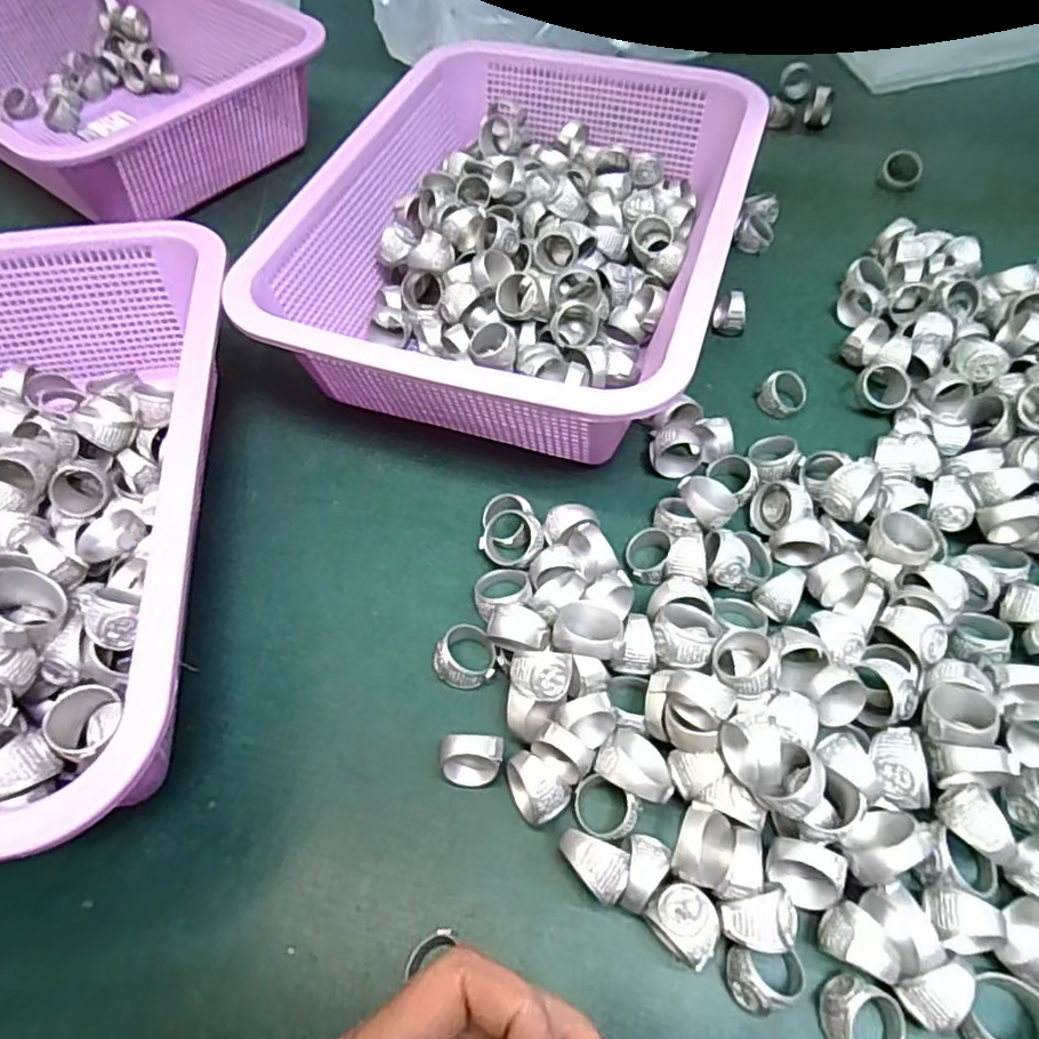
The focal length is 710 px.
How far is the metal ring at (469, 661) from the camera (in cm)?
30.4
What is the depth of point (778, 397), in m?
0.379
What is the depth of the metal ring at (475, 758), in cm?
27.6
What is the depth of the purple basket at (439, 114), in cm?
41.8
